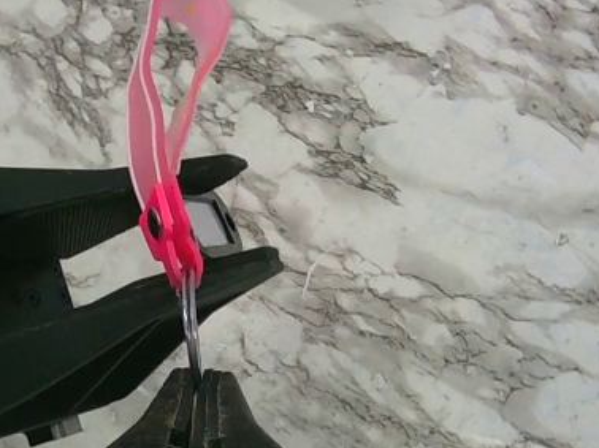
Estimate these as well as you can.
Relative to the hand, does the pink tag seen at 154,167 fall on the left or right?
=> left
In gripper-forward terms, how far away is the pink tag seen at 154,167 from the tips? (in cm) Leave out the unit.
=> 3.8
